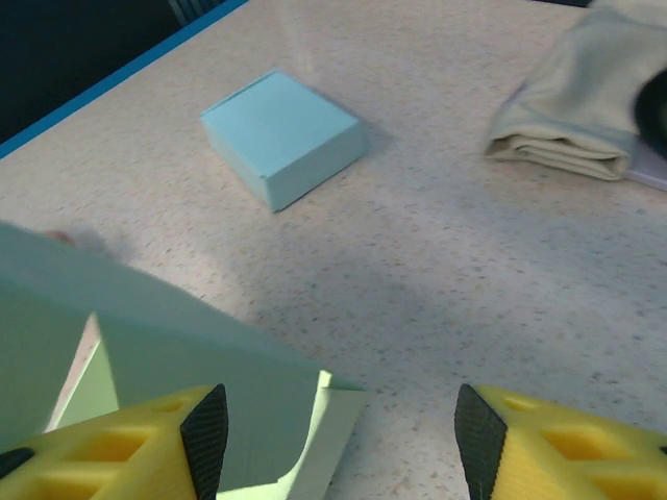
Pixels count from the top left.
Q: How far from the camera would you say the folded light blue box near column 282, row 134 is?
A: ~37.7 cm
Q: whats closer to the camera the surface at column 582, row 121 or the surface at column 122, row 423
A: the surface at column 122, row 423
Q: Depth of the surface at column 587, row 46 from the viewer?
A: ~33.3 cm
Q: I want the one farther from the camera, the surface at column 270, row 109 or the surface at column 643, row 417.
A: the surface at column 270, row 109
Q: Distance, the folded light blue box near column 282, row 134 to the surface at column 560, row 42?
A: ~25.0 cm
